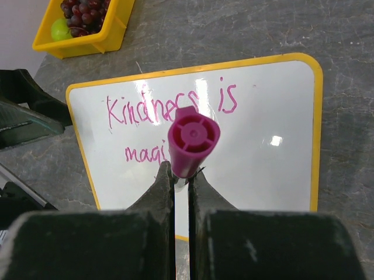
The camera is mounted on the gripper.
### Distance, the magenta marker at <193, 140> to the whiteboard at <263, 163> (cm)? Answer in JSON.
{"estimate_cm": 17.1}

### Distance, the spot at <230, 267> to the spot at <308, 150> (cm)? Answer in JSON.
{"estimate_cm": 19.2}

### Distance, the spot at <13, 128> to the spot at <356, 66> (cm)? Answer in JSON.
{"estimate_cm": 44.8}

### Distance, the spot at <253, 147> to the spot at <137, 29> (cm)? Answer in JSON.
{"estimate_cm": 41.1}

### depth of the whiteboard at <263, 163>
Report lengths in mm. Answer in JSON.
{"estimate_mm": 215}

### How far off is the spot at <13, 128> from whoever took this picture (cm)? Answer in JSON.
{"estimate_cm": 28.9}

